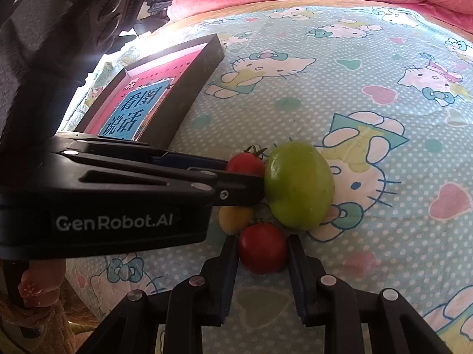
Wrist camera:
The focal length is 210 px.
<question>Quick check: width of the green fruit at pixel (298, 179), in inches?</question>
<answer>1.6 in</answer>
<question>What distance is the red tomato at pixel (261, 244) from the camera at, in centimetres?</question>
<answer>10.6 cm</answer>
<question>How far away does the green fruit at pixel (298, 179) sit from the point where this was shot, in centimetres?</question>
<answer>10.8 cm</answer>
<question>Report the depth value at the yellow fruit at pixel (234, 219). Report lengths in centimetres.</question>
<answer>12.2 cm</answer>
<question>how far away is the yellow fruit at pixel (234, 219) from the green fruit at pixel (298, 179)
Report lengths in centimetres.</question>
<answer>4.5 cm</answer>
